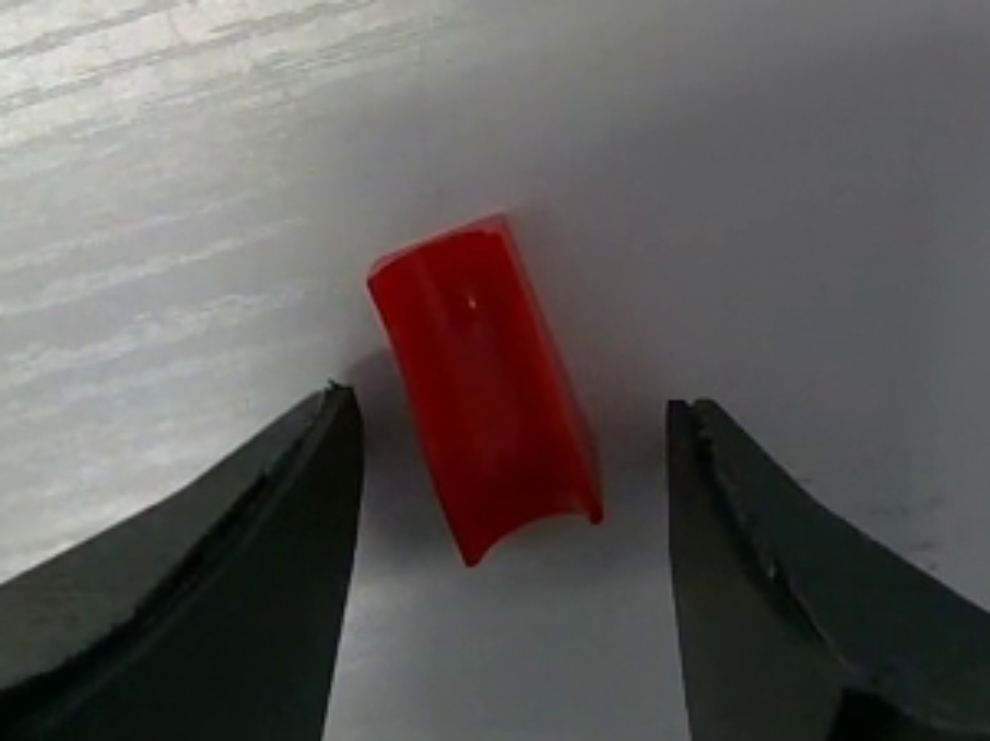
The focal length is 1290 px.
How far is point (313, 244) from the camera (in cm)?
14.7
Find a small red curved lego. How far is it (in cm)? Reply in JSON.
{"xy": [490, 391], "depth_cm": 14.4}
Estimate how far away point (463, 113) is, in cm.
14.4
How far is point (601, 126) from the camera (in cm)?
14.4
